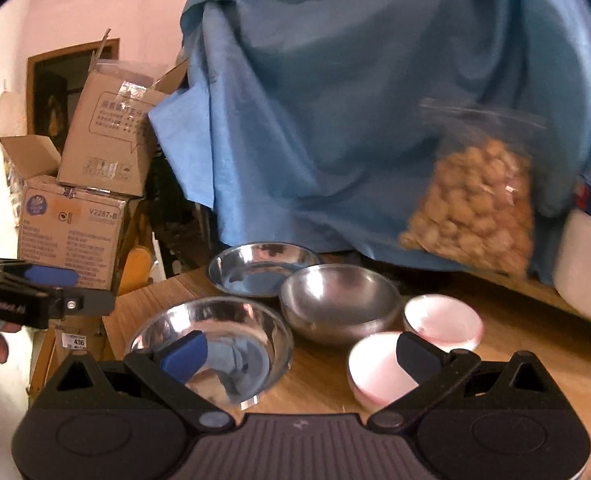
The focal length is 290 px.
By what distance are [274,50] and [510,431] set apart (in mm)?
488

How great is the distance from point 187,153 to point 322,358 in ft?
1.131

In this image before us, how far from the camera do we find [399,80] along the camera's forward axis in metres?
0.344

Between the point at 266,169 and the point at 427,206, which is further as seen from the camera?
the point at 266,169

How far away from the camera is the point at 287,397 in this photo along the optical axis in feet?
0.749

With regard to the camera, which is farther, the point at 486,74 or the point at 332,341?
the point at 486,74

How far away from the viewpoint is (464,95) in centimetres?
31.7

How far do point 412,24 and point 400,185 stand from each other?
0.847 feet

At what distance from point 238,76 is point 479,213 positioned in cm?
40.1

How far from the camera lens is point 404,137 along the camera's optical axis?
15.81 inches

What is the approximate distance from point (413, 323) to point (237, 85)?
0.427 meters

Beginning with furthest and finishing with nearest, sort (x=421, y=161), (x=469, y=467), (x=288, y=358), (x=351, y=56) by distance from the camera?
(x=421, y=161) > (x=351, y=56) > (x=288, y=358) > (x=469, y=467)

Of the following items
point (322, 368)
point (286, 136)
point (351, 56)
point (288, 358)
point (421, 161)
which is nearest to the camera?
point (288, 358)

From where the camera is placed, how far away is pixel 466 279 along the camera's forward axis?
409mm

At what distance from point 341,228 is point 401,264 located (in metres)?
0.121

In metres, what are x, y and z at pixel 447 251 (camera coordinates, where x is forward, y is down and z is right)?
(0.297, 0.011, 0.170)

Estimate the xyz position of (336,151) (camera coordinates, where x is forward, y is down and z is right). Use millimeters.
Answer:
(463, -145, 65)

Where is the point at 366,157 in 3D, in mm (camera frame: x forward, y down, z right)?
(454, -134, 113)

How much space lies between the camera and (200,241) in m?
0.674

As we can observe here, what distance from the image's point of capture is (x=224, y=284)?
0.398 meters

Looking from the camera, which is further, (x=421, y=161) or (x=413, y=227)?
(x=421, y=161)

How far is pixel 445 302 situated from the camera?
0.298 metres

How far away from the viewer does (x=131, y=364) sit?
0.071 meters
